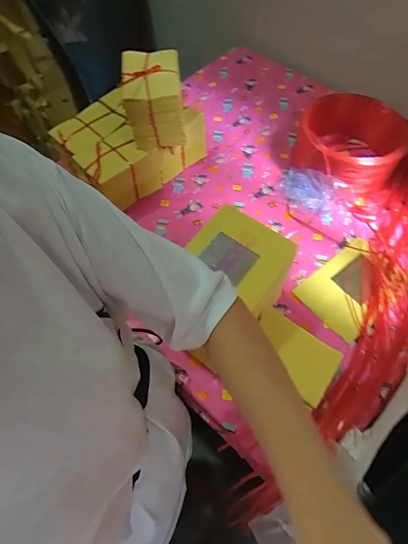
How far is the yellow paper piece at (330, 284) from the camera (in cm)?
76.9
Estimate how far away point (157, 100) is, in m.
0.744
